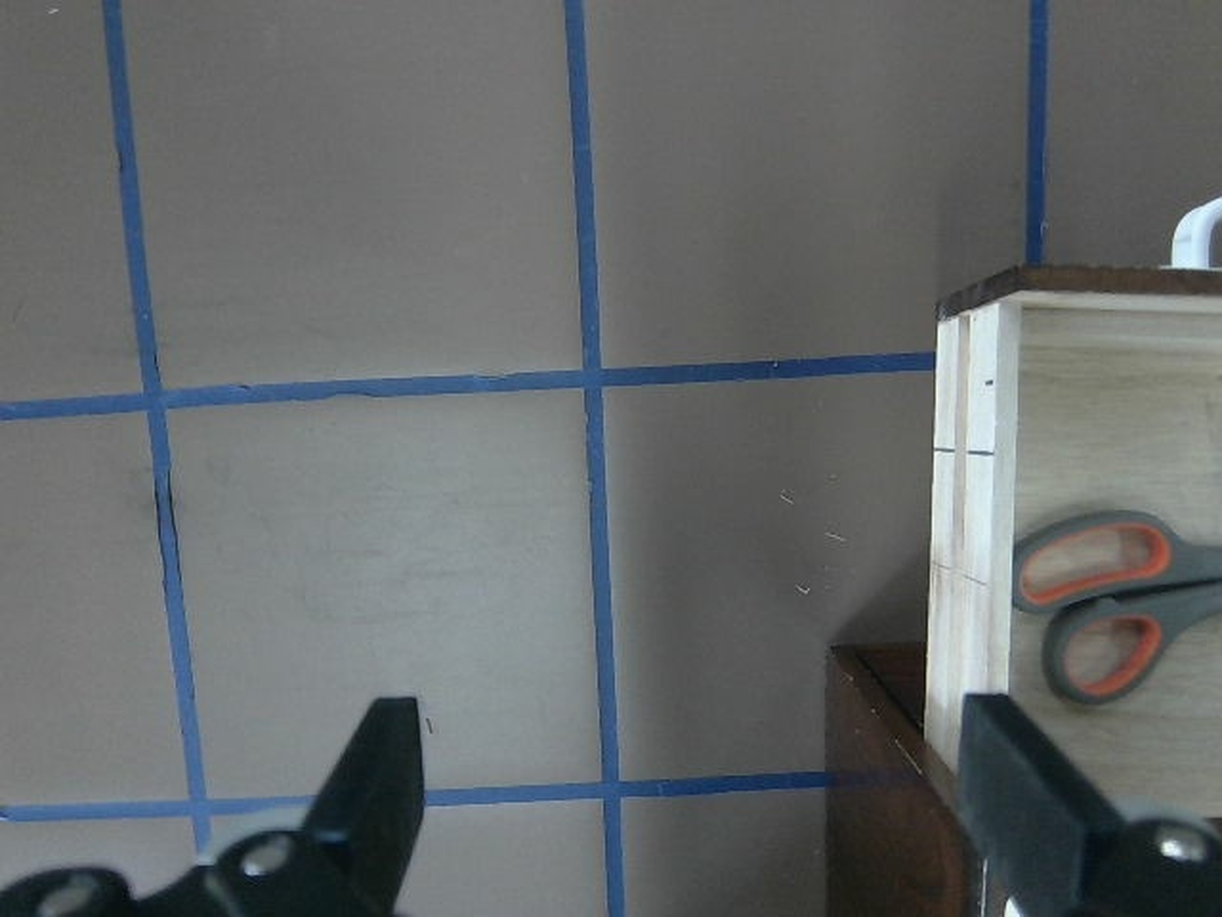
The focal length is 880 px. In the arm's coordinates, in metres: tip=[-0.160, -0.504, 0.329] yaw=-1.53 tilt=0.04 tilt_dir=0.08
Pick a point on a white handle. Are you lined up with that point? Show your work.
White handle: at (1194, 239)
Going straight down, the gripper lands at: (640, 528)
Offset right in the image ≈ 0.260 m
Offset up in the image ≈ 0.142 m
Image right, in the arm's axes = (cos(yaw), sin(yaw)) = (cos(-1.53), sin(-1.53)) = (0.041, -0.999)
Image up, in the arm's axes = (-sin(yaw), cos(yaw)) = (0.999, 0.041)
Move = offset right · image right + offset up · image up = 0.260 · (0.041, -0.999) + 0.142 · (0.999, 0.041) = (0.153, -0.254) m
New position = tip + move = (-0.160, -0.504) + (0.153, -0.254) = (-0.007, -0.758) m
Distance to move = √(0.153² + (-0.254)²) = 0.297 m
Lined up (within 0.02 m)? 0.297 ≥ 0.02, so no
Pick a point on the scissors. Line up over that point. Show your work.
Scissors: at (1121, 583)
Going straight down, the gripper lands at: (640, 528)
Offset right in the image ≈ 0.201 m
Offset up in the image ≈ -0.010 m
Image right, in the arm's axes = (cos(yaw), sin(yaw)) = (cos(-1.53), sin(-1.53)) = (0.041, -0.999)
Image up, in the arm's axes = (-sin(yaw), cos(yaw)) = (0.999, 0.041)
Move = offset right · image right + offset up · image up = 0.201 · (0.041, -0.999) + (-0.010) · (0.999, 0.041) = (-0.002, -0.201) m
New position = tip + move = (-0.160, -0.504) + (-0.002, -0.201) = (-0.162, -0.705) m
Distance to move = √((-0.002)² + (-0.201)²) = 0.201 m
Lined up before the move (within 0.02 m)? 0.201 ≥ 0.02, so no
